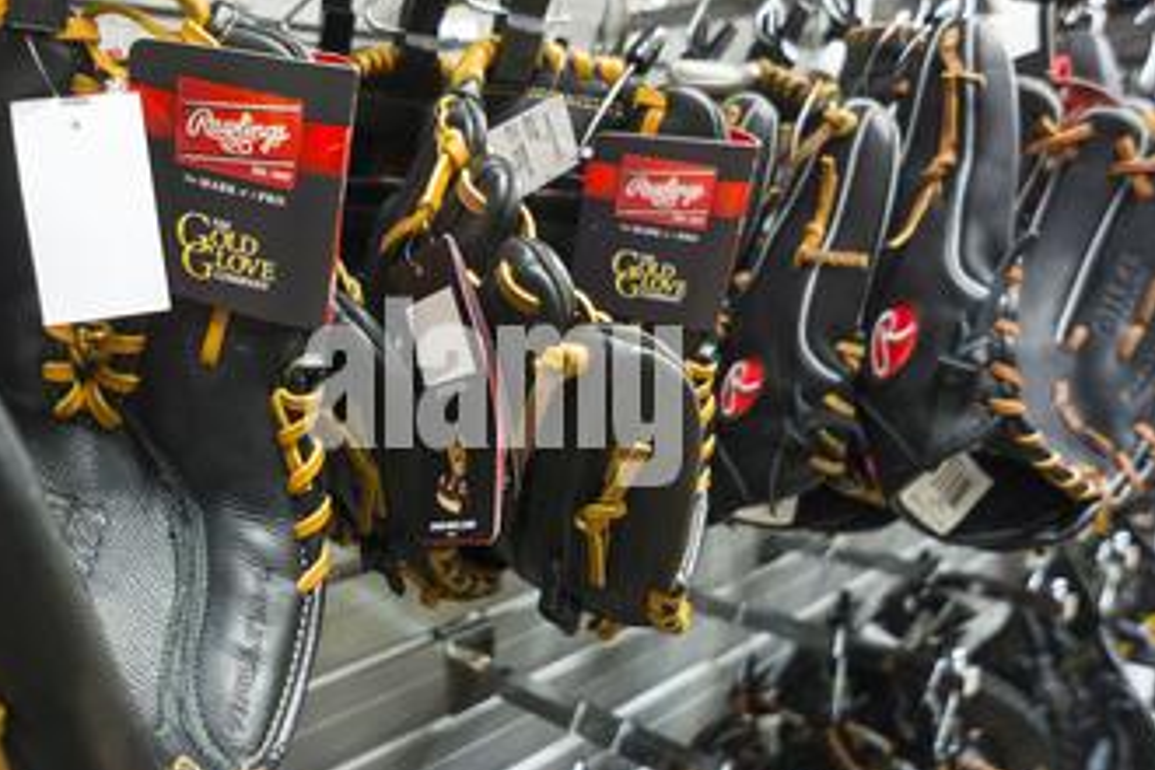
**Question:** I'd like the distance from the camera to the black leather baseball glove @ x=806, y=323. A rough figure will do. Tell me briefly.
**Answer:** About 72cm.

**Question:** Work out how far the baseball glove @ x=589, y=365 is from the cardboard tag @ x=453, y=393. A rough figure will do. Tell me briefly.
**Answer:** Roughly 6cm in a straight line.

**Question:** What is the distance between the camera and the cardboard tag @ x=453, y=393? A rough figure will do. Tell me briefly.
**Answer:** Roughly 54cm from the viewpoint.

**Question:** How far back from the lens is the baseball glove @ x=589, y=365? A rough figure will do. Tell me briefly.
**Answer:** 52cm from the camera.

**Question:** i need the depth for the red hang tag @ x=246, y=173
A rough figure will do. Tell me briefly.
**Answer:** It's about 49cm away.

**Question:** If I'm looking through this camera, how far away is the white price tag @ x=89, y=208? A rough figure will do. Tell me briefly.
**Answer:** I'd estimate 48cm.

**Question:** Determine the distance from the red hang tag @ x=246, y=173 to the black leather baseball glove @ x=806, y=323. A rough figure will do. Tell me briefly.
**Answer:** I'd say 37cm.

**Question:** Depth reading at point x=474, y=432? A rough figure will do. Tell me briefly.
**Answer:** 54cm from the camera.

